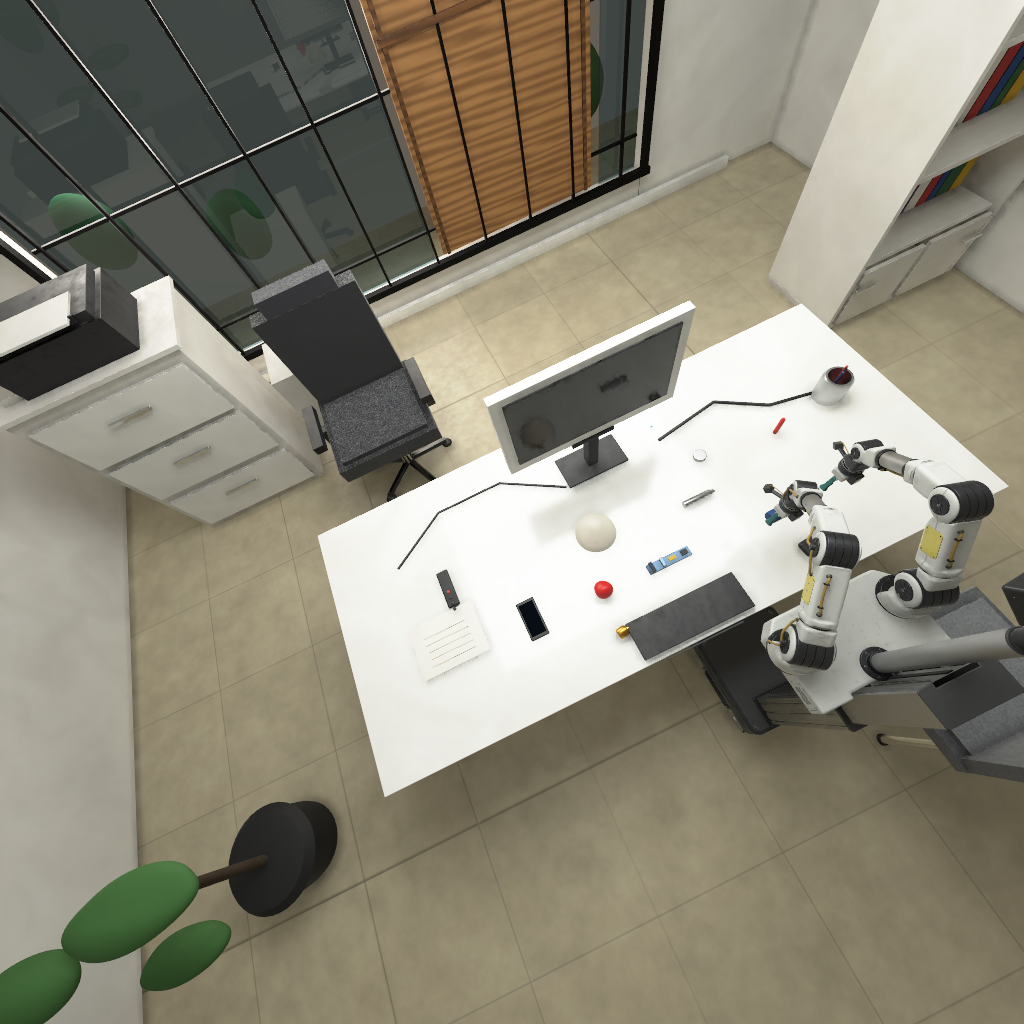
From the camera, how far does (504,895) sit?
1993 mm

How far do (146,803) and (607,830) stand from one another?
2477 millimetres

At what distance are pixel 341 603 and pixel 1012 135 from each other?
3814 millimetres

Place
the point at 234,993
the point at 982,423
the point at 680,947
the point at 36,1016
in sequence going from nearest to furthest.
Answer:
the point at 36,1016 < the point at 680,947 < the point at 234,993 < the point at 982,423

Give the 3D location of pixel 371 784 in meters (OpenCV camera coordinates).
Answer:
(-0.722, 1.400, 2.268)

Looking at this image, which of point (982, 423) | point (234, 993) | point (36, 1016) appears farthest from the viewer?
point (982, 423)

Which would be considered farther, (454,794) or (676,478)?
(454,794)

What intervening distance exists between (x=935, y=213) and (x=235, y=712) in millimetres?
4966

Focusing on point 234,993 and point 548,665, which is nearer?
point 548,665

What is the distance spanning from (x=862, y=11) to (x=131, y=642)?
6.103m

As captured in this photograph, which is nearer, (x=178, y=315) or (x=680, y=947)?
(x=680, y=947)

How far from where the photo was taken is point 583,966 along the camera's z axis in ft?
6.081

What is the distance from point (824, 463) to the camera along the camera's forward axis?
5.741 feet

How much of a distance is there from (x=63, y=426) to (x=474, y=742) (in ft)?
7.793

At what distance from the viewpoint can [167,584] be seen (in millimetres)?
2967

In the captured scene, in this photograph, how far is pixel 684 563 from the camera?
1.687 meters

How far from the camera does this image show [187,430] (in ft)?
7.817

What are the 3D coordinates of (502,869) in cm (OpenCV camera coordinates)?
(-4.4, 164.7, 203.3)

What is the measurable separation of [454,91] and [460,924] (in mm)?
4292

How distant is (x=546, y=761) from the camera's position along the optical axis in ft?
7.140

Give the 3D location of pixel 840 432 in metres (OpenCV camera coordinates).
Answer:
(1.332, -0.322, 1.790)

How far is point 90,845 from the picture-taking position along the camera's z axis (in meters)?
2.145

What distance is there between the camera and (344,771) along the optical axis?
231.4 cm
